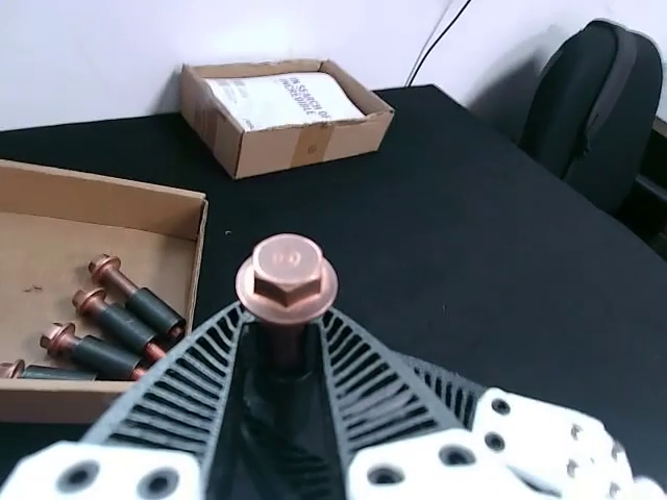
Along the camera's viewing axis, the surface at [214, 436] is 8.4 centimetres out.
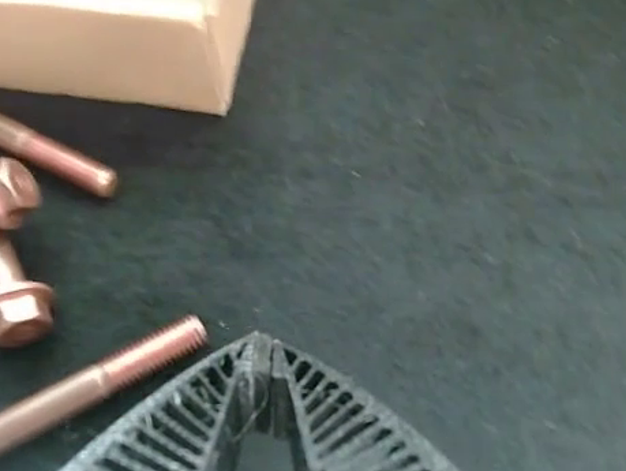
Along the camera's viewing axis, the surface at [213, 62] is 18.4 centimetres out.
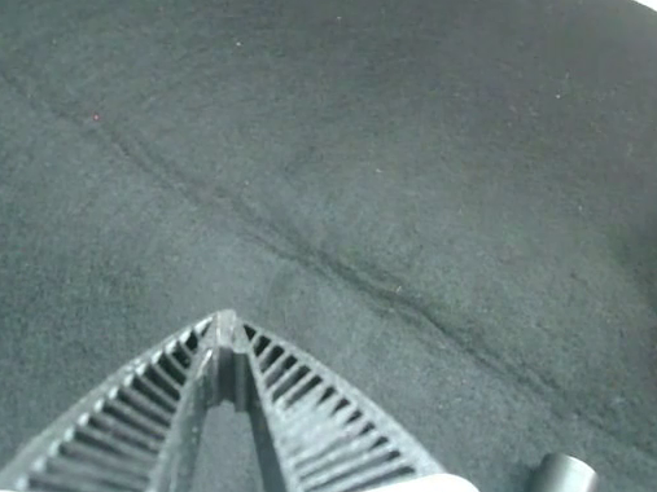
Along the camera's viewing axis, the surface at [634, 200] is 28.7 centimetres out.
